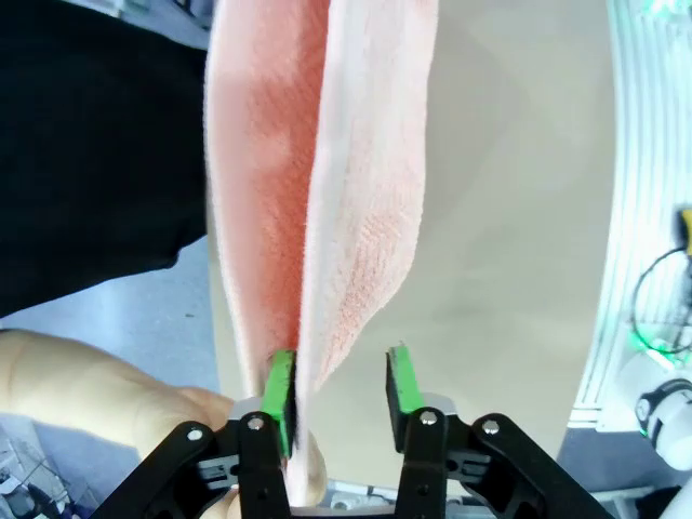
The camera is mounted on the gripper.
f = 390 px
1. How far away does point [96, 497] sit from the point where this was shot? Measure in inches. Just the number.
93.4
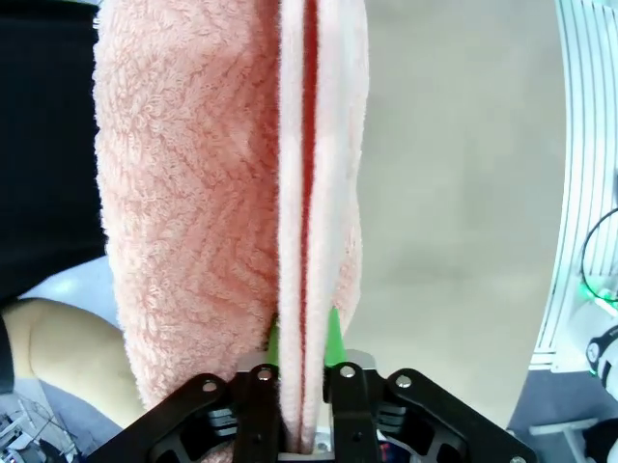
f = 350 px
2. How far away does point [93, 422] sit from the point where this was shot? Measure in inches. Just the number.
90.6
